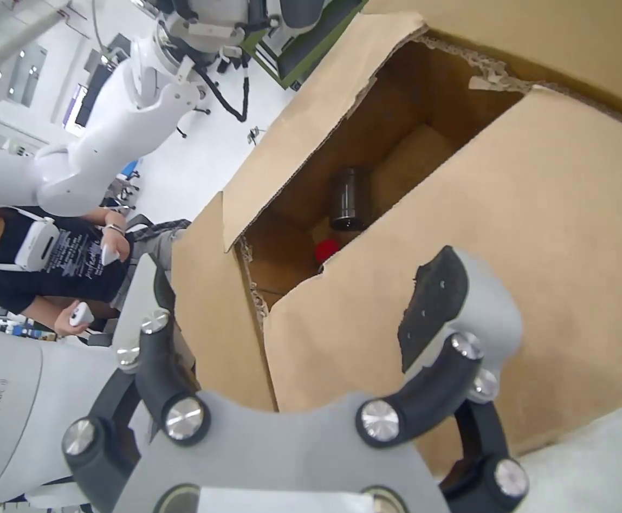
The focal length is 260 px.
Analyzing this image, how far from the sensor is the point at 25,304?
0.70 m

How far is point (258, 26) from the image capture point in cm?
21.3

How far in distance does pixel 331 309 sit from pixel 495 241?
0.09 metres

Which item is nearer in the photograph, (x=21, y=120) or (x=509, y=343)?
(x=509, y=343)

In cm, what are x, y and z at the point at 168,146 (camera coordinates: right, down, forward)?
(-178.6, -136.4, 303.7)

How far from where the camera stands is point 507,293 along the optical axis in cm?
8.1

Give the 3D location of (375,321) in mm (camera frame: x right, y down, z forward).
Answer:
(34, 35, 141)

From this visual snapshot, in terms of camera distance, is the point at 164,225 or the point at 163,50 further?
the point at 164,225

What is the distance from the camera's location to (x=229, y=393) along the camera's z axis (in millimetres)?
200

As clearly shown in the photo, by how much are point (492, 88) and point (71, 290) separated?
1102mm

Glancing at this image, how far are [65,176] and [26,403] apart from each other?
32.6 centimetres

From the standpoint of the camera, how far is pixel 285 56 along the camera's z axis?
1.59 m

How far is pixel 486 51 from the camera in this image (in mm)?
136

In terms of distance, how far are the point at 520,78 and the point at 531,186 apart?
6.9 cm

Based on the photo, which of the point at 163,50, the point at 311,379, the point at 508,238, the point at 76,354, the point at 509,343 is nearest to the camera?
the point at 509,343

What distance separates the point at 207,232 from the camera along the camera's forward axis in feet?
1.00

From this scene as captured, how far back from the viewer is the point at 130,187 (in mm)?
3255

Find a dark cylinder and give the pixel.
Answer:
[349, 198]
